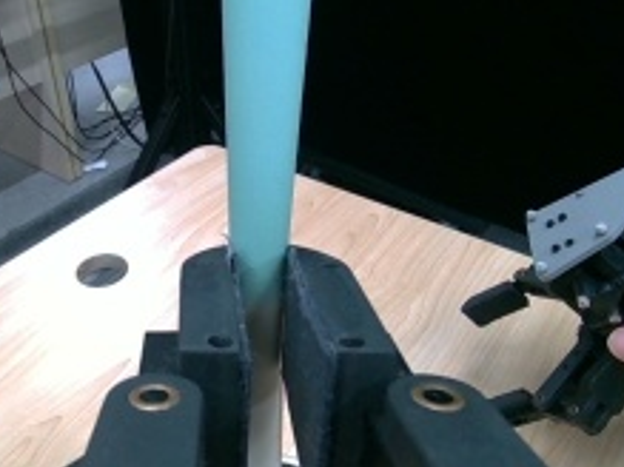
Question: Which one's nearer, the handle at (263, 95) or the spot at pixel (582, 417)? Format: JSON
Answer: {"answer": "handle at (263, 95)"}

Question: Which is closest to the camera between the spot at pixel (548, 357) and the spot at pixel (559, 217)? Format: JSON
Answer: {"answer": "spot at pixel (559, 217)"}

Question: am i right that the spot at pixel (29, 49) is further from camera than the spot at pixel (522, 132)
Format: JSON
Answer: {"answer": true}

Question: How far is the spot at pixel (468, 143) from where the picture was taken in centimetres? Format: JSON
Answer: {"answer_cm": 104.0}

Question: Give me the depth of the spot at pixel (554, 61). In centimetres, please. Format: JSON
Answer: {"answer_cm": 91.1}

